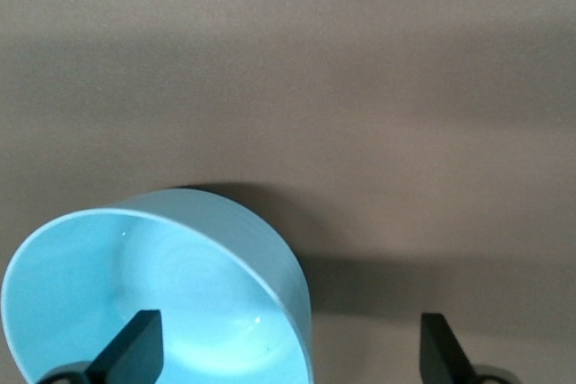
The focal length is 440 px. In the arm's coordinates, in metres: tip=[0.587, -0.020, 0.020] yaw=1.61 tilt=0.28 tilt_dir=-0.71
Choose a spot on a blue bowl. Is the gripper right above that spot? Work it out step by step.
Blue bowl: at (183, 252)
Going straight down, the gripper lands at: (308, 288)
Offset right in the picture: about -0.056 m
Offset up in the picture: about 0.011 m
Picture right, in the arm's axes = (cos(yaw), sin(yaw)) = (cos(1.61), sin(1.61)) = (-0.039, 0.999)
Picture up, in the arm's axes = (-sin(yaw), cos(yaw)) = (-0.999, -0.039)
Move = offset right * picture right + offset up * picture up = -0.056 * (-0.039, 0.999) + 0.011 * (-0.999, -0.039) = (-0.009, -0.056) m
Target = tip + move = (0.587, -0.020) + (-0.009, -0.056) = (0.578, -0.076) m
Length of the move = sqrt((-0.009)^2 + (-0.056)^2) = 0.057 m
Lined up (within 0.02 m)? 0.057 >= 0.02, so no
